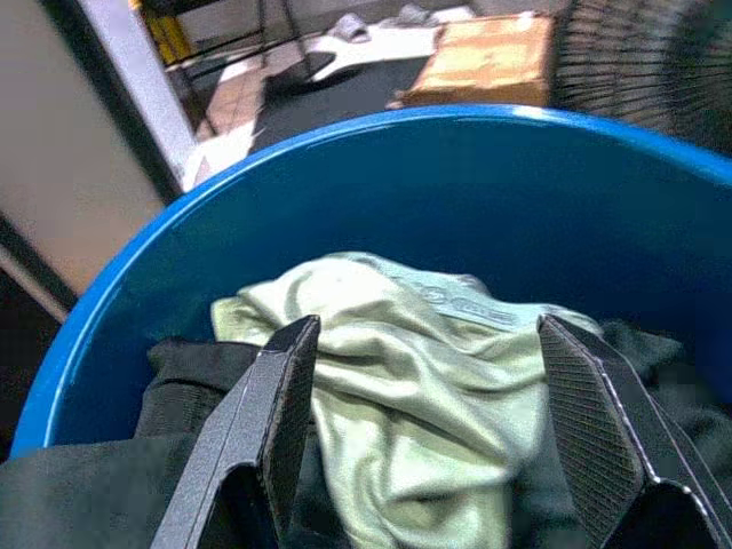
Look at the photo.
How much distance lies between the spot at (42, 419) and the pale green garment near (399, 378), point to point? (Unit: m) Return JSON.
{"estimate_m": 0.127}

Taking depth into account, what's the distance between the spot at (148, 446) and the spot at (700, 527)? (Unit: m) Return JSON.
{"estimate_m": 0.159}

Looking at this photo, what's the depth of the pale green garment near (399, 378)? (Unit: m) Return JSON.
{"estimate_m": 0.190}

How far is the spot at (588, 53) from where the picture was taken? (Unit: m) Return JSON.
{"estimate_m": 0.348}

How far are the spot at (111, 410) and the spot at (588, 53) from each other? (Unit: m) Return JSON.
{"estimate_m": 0.380}

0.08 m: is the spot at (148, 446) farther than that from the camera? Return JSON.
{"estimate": true}

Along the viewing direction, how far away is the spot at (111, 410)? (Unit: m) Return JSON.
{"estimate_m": 0.187}

